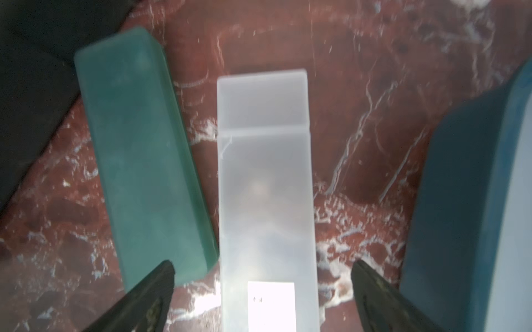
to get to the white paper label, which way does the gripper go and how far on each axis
About 0.6 cm to the right, 5.6 cm down and 2.0 cm forward.

